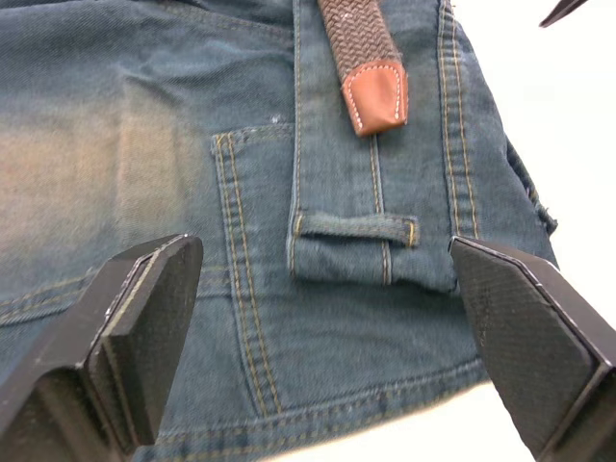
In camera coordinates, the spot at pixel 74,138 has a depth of 215 mm.
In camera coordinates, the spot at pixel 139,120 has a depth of 216 mm.
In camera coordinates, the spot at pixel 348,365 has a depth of 183 mm.
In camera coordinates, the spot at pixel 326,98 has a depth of 209 mm.
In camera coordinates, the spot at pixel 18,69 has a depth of 221 mm.
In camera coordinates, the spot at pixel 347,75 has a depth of 199 mm.
